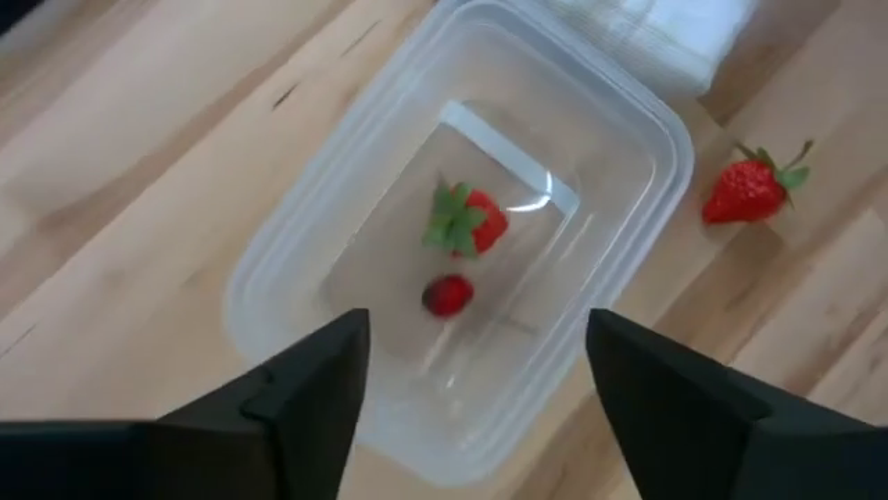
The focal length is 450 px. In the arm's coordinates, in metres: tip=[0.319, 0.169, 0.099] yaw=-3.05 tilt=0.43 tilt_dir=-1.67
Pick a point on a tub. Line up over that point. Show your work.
Tub: pixel (278, 264)
Spot straight below the gripper: (450, 310)
Gap right in the picture ~ -0.069 m
Gap up in the picture ~ 0.020 m
Picture right, in the arm's axes = (cos(yaw), sin(yaw)) = (cos(-3.05), sin(-3.05)) = (-0.996, -0.091)
Picture up, in the arm's axes = (-sin(yaw), cos(yaw)) = (0.091, -0.996)
Move = gap right * picture right + gap up * picture up = -0.069 * (-0.996, -0.091) + 0.020 * (0.091, -0.996) = (0.071, -0.014) m
New position = tip + move = (0.319, 0.169) + (0.071, -0.014) = (0.390, 0.155) m
Length of the move = sqrt(0.071**2 + (-0.014)**2) = 0.072 m
Already lined up (within 0.02 m)? 0.072 >= 0.02, so no
